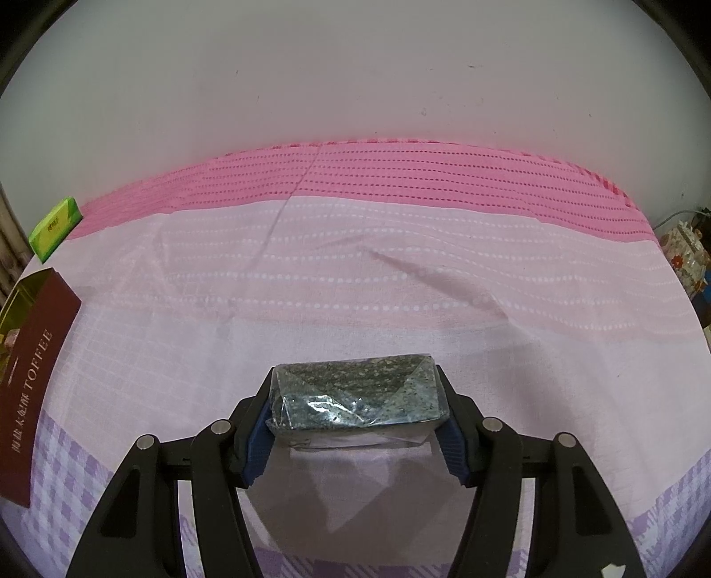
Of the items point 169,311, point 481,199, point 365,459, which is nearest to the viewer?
point 365,459

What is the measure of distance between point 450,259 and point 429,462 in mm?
120

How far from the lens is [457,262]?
16.3 centimetres

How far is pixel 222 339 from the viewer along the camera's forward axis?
0.138m

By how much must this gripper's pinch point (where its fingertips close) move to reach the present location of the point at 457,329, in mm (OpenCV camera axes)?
(52, -23, 4)

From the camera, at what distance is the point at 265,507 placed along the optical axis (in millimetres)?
85

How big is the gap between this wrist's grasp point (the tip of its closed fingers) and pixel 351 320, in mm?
30

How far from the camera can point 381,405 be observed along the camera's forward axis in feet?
0.273

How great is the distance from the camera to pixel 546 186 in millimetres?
228

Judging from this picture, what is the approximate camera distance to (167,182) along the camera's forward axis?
0.305m

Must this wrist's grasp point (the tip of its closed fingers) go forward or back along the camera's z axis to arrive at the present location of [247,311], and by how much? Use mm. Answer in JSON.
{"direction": "forward", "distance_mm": 20}

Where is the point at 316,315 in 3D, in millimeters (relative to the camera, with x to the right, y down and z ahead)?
(-19, 7, 145)

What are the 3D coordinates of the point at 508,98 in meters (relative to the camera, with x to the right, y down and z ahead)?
(0.190, -0.249, 0.224)

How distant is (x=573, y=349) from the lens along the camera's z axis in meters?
0.116

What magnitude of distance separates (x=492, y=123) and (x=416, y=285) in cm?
27.2

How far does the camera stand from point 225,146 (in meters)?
0.315

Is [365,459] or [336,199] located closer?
[365,459]

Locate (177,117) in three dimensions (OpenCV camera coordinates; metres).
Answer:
(-0.257, -0.271, 0.270)

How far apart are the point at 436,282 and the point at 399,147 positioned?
20.8 centimetres

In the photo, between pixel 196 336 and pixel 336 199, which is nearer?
pixel 196 336

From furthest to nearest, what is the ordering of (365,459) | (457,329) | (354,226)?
(354,226) → (457,329) → (365,459)

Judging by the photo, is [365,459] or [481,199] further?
[481,199]

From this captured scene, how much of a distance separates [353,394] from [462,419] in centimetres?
3.7

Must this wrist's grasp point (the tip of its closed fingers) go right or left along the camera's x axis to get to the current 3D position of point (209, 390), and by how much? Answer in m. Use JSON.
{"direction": "left", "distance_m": 0.073}

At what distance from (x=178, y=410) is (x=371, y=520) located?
4.14 inches

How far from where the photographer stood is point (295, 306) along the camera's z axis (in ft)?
0.492

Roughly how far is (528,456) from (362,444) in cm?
6.1
